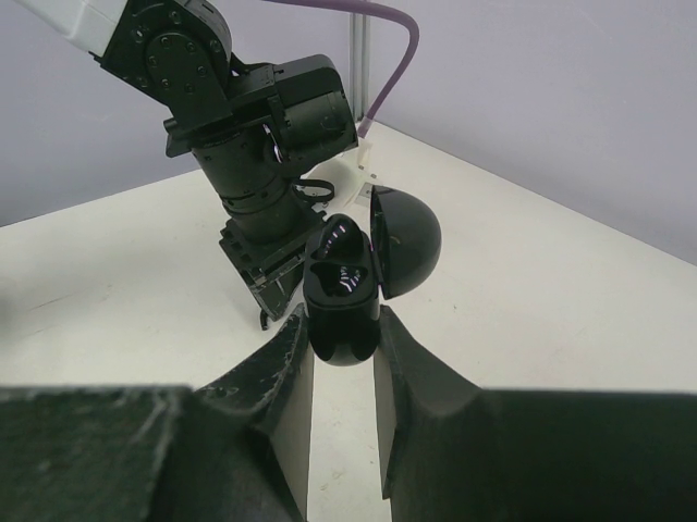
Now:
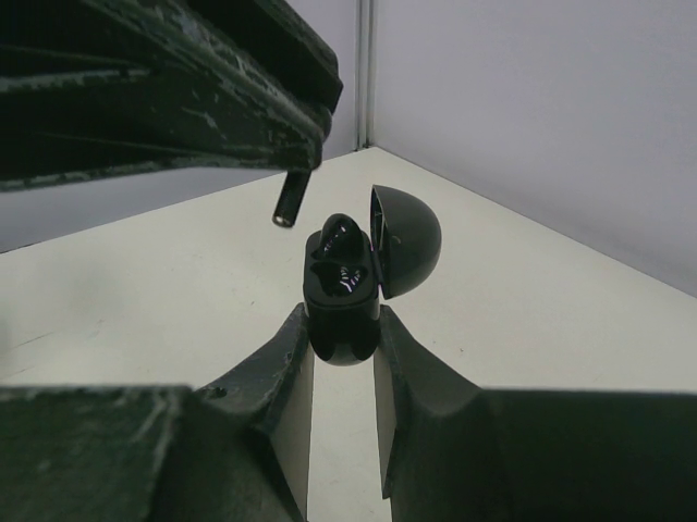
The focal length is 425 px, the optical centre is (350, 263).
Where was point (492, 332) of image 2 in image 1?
[486, 296]
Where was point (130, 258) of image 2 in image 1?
[129, 229]
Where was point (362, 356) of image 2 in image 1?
on the gripper
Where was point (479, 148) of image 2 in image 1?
[474, 119]
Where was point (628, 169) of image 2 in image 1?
[621, 137]
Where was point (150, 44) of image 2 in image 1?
moved
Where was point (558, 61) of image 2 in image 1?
[552, 29]
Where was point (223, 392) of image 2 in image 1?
on the gripper
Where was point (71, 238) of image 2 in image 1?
[69, 211]
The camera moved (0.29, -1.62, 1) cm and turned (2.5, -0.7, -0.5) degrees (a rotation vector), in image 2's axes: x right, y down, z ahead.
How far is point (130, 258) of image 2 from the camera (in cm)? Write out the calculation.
Match in image 1: (129, 229)
Lens distortion: small
Without the rotation = (129, 229) rotated by (-2.5, 0.7, 0.5) degrees = (136, 246)
Parallax in y = 246 - 258 = -12 px
Pixels from centre = 246 - 263 = -17 px
Depth = (focal length * move down - pixels from centre * move ahead) / parallax = (425 * (-1.62) - (-17) * 1) / (-12) = (-688.5 - (-17)) / (-12) = -671.5 / (-12) = 56.0 cm
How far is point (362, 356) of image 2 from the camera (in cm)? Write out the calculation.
Match in image 1: it moves with the camera, so can't triangulate
Estimated depth ≈ 11.8 cm
